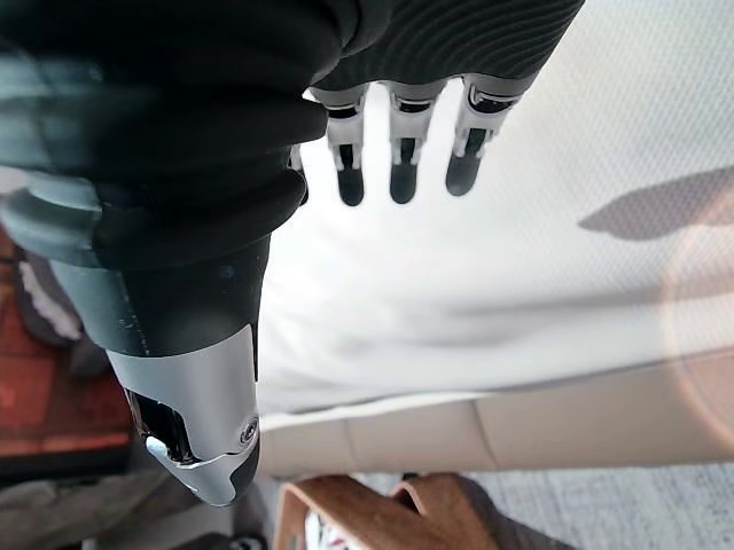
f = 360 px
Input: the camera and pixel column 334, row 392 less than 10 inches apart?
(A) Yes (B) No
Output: (B)
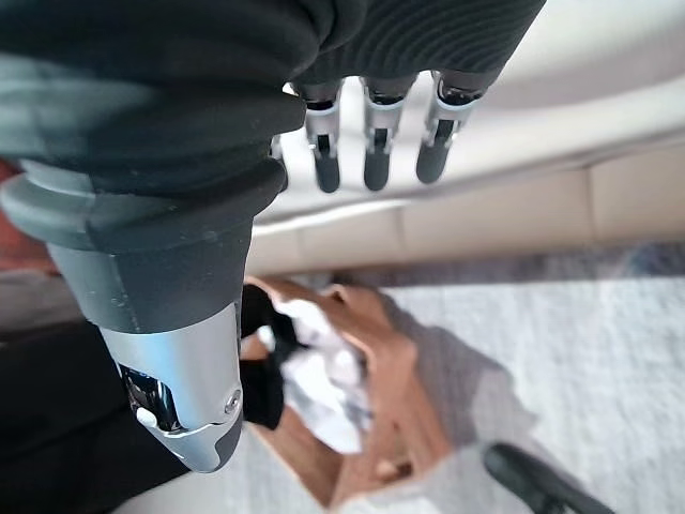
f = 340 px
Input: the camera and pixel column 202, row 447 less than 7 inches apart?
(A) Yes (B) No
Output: (A)
